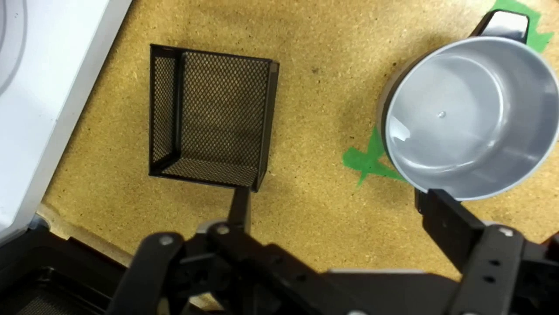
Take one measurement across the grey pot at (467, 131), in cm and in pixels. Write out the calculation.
Actual span ~ 12.8 cm
Edge pixels: (435, 51), (511, 187)
Span in the image = sqrt((511 - 435)**2 + (187 - 51)**2) = 156 px
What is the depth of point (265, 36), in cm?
29.7
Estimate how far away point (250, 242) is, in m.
0.10
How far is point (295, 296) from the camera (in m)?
0.08
